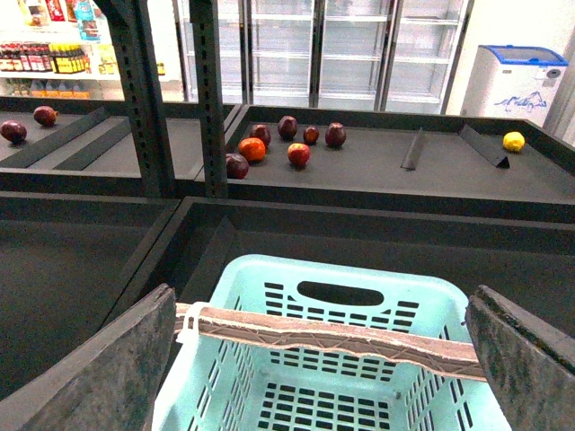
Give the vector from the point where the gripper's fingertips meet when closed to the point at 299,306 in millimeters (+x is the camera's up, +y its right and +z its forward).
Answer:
(-93, 8, 374)

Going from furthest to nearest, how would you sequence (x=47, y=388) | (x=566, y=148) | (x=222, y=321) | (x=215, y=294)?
(x=566, y=148)
(x=215, y=294)
(x=222, y=321)
(x=47, y=388)

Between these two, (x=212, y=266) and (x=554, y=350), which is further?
(x=212, y=266)

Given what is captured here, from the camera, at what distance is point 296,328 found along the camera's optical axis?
23.3 centimetres

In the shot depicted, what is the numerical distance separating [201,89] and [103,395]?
708mm

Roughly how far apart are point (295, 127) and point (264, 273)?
104.1cm

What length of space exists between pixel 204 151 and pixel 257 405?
1.716 ft

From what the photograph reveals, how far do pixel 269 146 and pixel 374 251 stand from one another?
2.317ft

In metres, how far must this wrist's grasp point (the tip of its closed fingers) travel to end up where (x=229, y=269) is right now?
0.347

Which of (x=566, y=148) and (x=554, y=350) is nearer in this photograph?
(x=554, y=350)

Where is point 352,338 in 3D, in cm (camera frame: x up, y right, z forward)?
(-7.4, 4.1, 22.5)

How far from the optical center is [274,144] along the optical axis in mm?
1364

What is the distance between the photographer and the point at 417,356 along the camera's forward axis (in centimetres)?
22.2

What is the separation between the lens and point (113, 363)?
73 mm

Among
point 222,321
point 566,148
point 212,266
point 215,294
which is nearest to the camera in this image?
point 222,321

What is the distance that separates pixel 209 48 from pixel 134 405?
0.690 metres

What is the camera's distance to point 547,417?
0.072 metres

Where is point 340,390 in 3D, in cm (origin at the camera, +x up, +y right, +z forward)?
(-24.1, 7.5, 50.7)

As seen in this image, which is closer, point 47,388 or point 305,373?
point 47,388

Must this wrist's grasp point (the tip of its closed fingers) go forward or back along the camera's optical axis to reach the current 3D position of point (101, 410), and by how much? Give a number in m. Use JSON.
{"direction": "back", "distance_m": 0.032}

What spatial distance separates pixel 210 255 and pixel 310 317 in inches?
12.77

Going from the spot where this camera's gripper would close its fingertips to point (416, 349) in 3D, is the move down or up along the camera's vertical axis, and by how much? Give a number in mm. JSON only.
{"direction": "down", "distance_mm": 59}

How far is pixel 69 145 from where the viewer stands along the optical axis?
132.0 centimetres

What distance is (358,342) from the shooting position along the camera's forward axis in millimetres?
226

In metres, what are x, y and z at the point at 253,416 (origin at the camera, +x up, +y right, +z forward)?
(-0.260, -0.044, 0.473)

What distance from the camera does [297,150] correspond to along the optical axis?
3.850 ft

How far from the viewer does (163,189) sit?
2.813 feet
